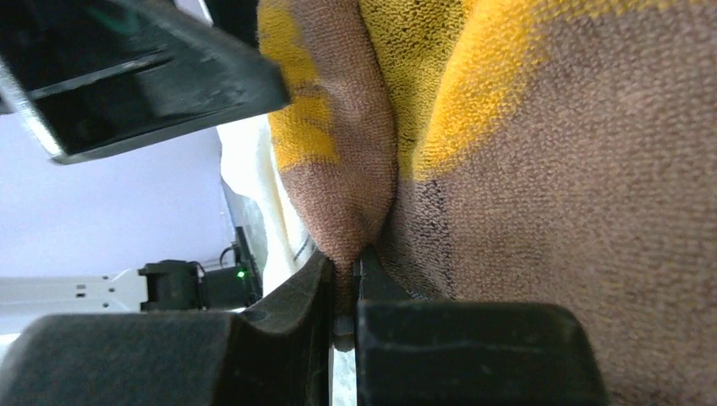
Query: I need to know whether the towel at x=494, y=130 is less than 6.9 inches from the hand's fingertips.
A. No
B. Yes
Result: B
